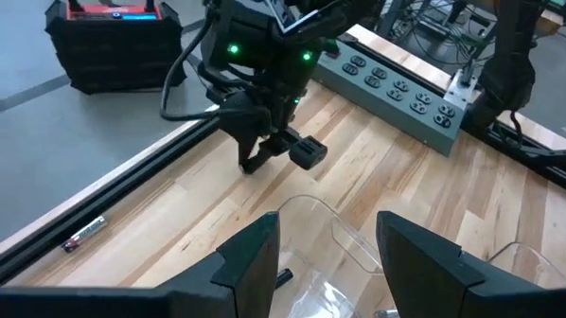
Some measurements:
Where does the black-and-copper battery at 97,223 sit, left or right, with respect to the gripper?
left
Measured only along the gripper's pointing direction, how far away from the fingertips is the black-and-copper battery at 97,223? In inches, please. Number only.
8.7
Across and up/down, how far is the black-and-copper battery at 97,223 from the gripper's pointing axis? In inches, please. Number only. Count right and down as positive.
(-10.1, 4.9)
